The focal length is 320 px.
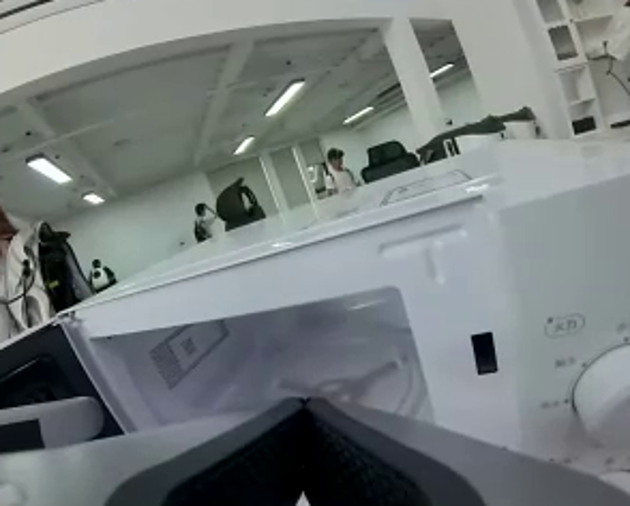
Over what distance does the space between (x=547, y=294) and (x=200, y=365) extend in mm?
394

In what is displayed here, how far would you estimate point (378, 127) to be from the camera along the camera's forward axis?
3.843m

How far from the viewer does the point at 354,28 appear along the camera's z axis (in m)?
2.398

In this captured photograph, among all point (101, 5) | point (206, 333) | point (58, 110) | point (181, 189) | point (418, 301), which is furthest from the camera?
point (181, 189)

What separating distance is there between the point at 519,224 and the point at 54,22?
2695mm

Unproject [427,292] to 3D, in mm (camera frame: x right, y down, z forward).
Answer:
(50, 18, 139)

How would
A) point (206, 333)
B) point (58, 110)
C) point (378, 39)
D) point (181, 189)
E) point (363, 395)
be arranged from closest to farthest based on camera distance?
point (363, 395) → point (206, 333) → point (58, 110) → point (378, 39) → point (181, 189)

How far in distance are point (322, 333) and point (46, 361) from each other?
13.78 inches

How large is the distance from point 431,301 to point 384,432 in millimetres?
71

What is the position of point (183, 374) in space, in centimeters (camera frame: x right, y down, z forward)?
(-15.7, 14.5, 36.0)

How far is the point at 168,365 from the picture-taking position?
1.118 ft

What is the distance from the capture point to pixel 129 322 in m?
0.212

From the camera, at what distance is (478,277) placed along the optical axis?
0.129 meters

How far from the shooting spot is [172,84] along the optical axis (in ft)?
8.162

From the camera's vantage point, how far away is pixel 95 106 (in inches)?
88.89

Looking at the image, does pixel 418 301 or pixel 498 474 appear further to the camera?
pixel 418 301

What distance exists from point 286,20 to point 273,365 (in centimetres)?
243.9

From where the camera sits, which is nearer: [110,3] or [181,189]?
[110,3]

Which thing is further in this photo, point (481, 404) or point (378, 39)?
point (378, 39)

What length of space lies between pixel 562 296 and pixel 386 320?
1.183 ft

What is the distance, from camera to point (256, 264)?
0.160 meters

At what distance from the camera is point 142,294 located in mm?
195

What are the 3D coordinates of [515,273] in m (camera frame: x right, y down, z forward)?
(0.064, 0.007, 0.094)
